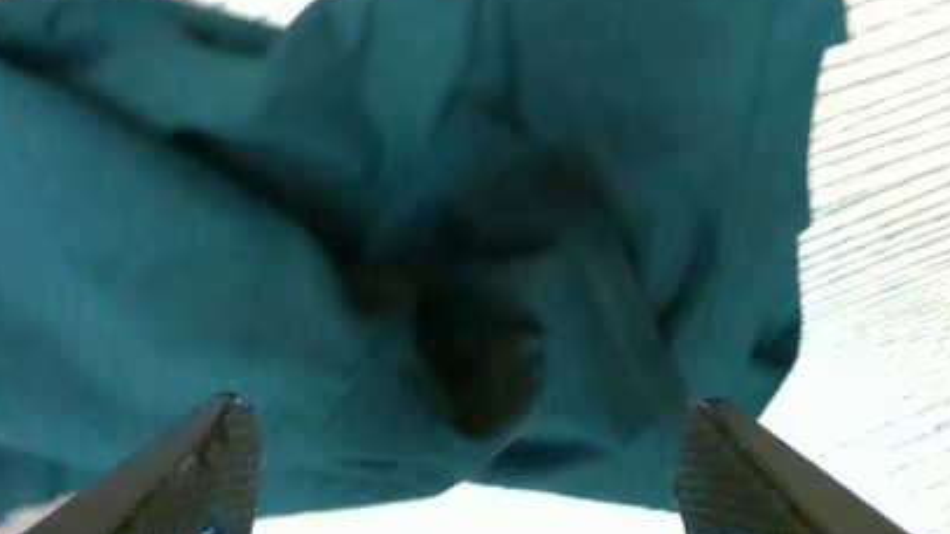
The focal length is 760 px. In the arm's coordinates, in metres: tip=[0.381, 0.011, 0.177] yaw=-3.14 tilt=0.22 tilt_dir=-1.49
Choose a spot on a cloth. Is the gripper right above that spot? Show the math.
Cloth: at (424, 209)
Going straight down, the gripper lands at: (477, 150)
Gap right in the image: about -0.020 m
Gap up in the image: about -0.023 m
Image right, in the arm's axes = (cos(yaw), sin(yaw)) = (cos(-3.14), sin(-3.14)) = (-1.000, -0.002)
Image up, in the arm's axes = (-sin(yaw), cos(yaw)) = (0.002, -1.000)
Move = gap right * image right + gap up * image up = -0.020 * (-1.000, -0.002) + (-0.023) * (0.002, -1.000) = (0.020, 0.023) m
Target = tip + move = (0.381, 0.011) + (0.020, 0.023) = (0.401, 0.034) m
Length of the move = sqrt(0.020^2 + 0.023^2) = 0.030 m
Lined up (within 0.02 m)? 0.030 >= 0.02, so no
